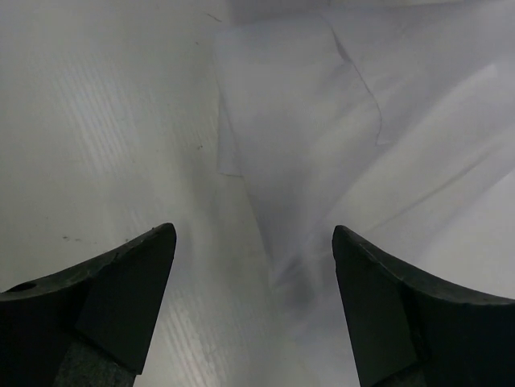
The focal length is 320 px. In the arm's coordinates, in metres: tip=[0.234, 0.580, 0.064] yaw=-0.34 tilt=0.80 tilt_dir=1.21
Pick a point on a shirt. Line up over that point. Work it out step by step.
Shirt: at (323, 137)
Spot straight below the gripper: (253, 218)
Offset right in the image: about 0.040 m
Offset up in the image: about 0.048 m
Image right, in the arm's axes = (cos(yaw), sin(yaw)) = (cos(-0.34), sin(-0.34)) = (0.943, -0.333)
Image up, in the arm's axes = (-sin(yaw), cos(yaw)) = (0.333, 0.943)
Move = offset right * image right + offset up * image up = 0.040 * (0.943, -0.333) + 0.048 * (0.333, 0.943) = (0.054, 0.032) m
Target = tip + move = (0.234, 0.580) + (0.054, 0.032) = (0.288, 0.612) m
Distance to move = sqrt(0.054^2 + 0.032^2) = 0.063 m
Already lined up (within 0.02 m)? 0.063 >= 0.02, so no
